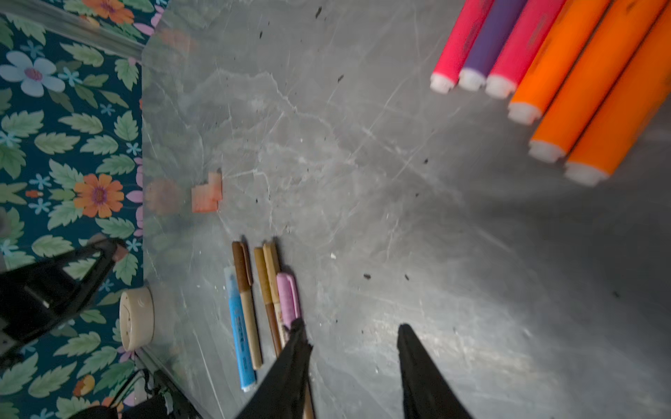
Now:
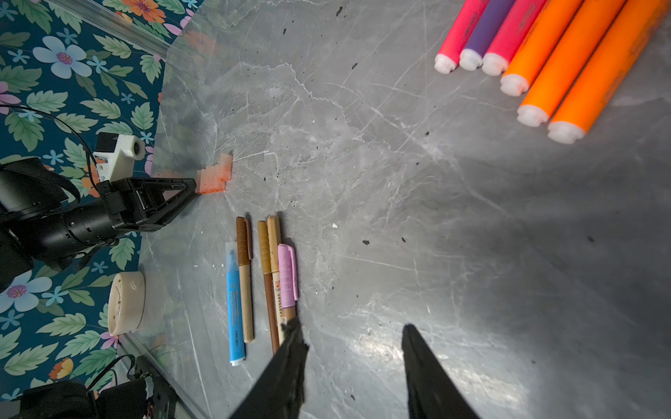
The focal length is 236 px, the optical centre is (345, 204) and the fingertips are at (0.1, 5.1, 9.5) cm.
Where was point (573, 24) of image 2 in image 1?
[592, 43]
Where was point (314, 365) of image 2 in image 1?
[324, 396]
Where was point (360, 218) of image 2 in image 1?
[360, 250]
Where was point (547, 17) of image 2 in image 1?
[561, 33]
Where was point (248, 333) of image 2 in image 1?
[256, 360]
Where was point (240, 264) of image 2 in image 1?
[241, 291]
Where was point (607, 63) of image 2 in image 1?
[635, 96]
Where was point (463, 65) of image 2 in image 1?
[463, 85]
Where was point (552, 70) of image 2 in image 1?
[568, 98]
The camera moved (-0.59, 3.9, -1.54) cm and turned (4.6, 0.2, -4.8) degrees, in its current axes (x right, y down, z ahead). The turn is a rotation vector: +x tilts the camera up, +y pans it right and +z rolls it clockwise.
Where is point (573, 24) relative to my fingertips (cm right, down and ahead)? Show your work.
Same point in image 1: (592, 43)
Lens distortion: small
Without the rotation = (592, 43) rotated by (-4.6, -0.2, 4.8) degrees = (590, 90)
Shift in y = 90 - 24 = 66 px
Pixels from centre = 90 - 204 = -114 px
Depth = (focal length * move down - pixels from centre * move ahead) / shift = (236 * 3.9 - (-114) * (-1.54)) / 66 = (920.4 - 175.56) / 66 = 744.84 / 66 = 11.3 cm
Right of the camera ~ 11.0 cm
Down from the camera ~ -8.1 cm
Offset = (right, down, depth) - fingertips = (11.0, -8.1, 11.3) - (0.1, 5.1, 9.5) = (10.9, -13.2, 1.8) cm
Between the fingers? no
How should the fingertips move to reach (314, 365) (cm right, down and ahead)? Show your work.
Same point in image 1: (324, 396)
Lens distortion: small
Without the rotation = (324, 396) rotated by (-4.6, -0.2, 4.8) degrees = (304, 427)
Shift in y = 427 - 365 = 62 px
Pixels from centre = 427 - 204 = 223 px
Depth = (focal length * move down - pixels from centre * move ahead) / shift = (236 * 3.9 - 223 * (-1.54)) / 62 = (920.4 - (-343.42)) / 62 = 1263.82 / 62 = 20.4 cm
Right of the camera ~ -2.7 cm
Down from the camera ~ 13.1 cm
Offset = (right, down, depth) - fingertips = (-2.7, 13.1, 20.4) - (0.1, 5.1, 9.5) = (-2.8, 8.0, 10.9) cm
Between the fingers? no
